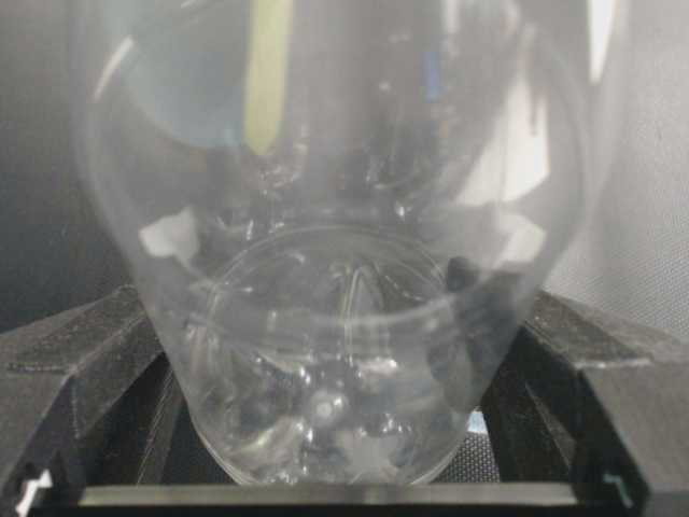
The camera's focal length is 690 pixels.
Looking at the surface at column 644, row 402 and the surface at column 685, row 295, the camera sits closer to the surface at column 644, row 402.
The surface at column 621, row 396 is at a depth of 3.2 inches.
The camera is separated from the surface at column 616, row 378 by 3.3 inches.
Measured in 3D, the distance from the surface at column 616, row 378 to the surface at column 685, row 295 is 5.3 inches.
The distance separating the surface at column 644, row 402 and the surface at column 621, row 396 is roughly 0.1 inches.
